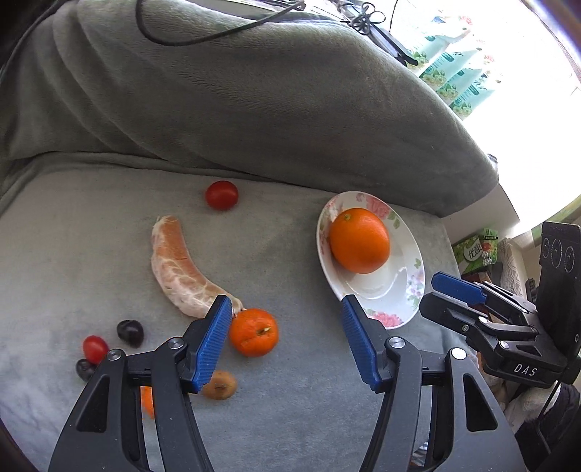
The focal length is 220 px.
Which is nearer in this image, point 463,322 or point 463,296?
point 463,322

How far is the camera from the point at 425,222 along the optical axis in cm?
39.3

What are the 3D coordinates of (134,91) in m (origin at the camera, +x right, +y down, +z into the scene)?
(-0.125, -0.123, 0.120)

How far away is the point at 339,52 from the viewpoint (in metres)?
0.12

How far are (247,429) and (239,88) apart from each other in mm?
279

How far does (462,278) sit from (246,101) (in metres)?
0.90

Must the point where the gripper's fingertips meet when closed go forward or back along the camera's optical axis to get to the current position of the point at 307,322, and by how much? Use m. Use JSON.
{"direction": "forward", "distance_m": 0.081}

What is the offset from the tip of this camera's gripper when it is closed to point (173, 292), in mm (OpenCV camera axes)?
(-89, 6, 26)

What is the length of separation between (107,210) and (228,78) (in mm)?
169

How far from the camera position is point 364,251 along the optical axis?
20.9 cm

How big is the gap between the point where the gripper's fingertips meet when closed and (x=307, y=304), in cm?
9.7

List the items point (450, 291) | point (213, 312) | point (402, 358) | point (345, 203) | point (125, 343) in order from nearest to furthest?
point (402, 358) → point (213, 312) → point (125, 343) → point (450, 291) → point (345, 203)

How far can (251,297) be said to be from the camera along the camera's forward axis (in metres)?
0.20

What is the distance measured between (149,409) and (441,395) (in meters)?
0.17

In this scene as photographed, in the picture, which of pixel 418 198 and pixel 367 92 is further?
pixel 418 198

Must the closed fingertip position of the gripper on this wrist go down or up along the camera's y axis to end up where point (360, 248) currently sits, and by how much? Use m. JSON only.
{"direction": "up", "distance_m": 0.027}

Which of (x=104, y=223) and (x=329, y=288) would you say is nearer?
(x=104, y=223)

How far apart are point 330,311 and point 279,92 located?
0.697 ft

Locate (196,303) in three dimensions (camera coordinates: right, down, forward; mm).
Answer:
(-69, 48, 157)

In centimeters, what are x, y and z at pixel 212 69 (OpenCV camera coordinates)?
(-5.2, -12.0, 11.7)

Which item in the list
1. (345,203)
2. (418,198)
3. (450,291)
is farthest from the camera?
(418,198)

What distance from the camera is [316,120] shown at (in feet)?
0.58

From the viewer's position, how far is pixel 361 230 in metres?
0.21

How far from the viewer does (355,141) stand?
217mm

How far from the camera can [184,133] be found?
18.3 centimetres

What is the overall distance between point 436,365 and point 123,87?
0.863ft

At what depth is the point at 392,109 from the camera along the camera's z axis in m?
0.17
